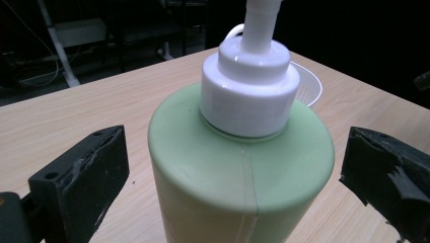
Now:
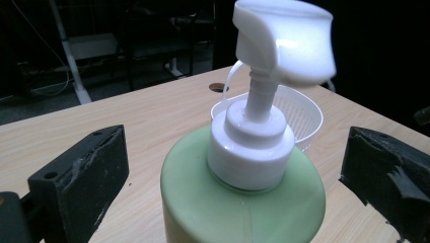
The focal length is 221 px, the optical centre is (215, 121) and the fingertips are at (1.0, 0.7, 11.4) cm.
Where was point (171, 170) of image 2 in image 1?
[160, 125]
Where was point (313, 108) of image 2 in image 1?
[312, 79]
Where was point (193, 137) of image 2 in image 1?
[184, 92]
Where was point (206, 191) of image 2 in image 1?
[200, 143]
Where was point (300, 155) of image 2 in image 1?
[304, 107]
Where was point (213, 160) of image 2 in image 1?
[207, 107]
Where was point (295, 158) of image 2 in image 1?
[299, 110]
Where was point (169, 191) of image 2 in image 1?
[157, 147]
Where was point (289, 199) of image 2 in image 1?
[293, 149]
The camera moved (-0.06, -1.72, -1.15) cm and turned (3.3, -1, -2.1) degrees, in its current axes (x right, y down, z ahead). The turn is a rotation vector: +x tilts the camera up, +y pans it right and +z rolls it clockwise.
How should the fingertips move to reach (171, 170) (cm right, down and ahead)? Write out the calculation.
In image 1: (160, 125)
Lens distortion: small
Corrected for the turn = (160, 125) rotated by (-3.3, 1, 2.1) degrees = (164, 136)
Parallax in y = 136 - 170 = -34 px
Pixels from centre = 136 - 121 = 15 px
Depth = (focal length * move down - pixels from centre * move ahead) / parallax = (221 * (-1.72) - 15 * (-1.15)) / (-34) = (-380.12 - (-17.25)) / (-34) = -362.87 / (-34) = 10.7 cm
Right of the camera = (x - centre x) * depth / focal length = (171 - 215) * 10.7 / 221 = -2.1 cm
Down from the camera = (y - centre y) * depth / focal length = (170 - 121) * 10.7 / 221 = 2.4 cm
From the fingertips = (right, down, depth) - fingertips = (-2.1, 2.4, 10.7) - (1.0, 0.7, 11.4) = (-3.1, 1.7, -0.7) cm
Would closing now pinch that exact spot? maybe
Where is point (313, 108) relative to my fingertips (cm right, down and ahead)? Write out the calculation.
In image 1: (312, 79)
Lens distortion: small
Corrected for the turn = (312, 79) rotated by (-3.3, 1, 2.1) degrees = (317, 95)
Parallax in y = 95 - 108 = -13 px
Pixels from centre = 95 - 121 = -26 px
Depth = (focal length * move down - pixels from centre * move ahead) / parallax = (221 * (-1.72) - (-26) * (-1.15)) / (-13) = (-380.12 - 29.9) / (-13) = -410.02 / (-13) = 31.5 cm
Right of the camera: about 14.2 cm
Down from the camera: about -1.9 cm
From the fingertips = (right, down, depth) - fingertips = (14.2, -1.9, 31.5) - (1.0, 0.7, 11.4) = (13.2, -2.6, 20.1) cm
Would closing now pinch that exact spot? no
